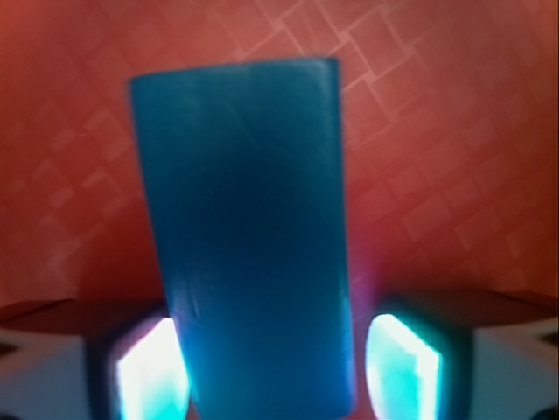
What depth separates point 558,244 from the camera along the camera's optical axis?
0.063 meters

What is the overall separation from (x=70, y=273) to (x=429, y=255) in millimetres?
85

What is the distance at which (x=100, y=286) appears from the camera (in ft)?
0.225

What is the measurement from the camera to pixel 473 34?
0.054 metres

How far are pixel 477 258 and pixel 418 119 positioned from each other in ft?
0.116

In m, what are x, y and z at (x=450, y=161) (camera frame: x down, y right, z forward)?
(-0.011, 0.040, 0.060)

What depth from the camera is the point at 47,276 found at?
6.8 cm

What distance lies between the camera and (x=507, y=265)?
2.54 inches

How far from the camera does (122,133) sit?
61mm

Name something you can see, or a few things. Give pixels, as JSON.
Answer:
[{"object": "blue block", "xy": [245, 227]}]

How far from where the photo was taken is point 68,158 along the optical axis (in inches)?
2.46

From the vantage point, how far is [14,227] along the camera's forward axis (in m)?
0.066

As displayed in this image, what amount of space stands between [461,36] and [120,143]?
7.5cm

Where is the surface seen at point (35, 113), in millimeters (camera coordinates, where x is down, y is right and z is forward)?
(-23, -52, 61)
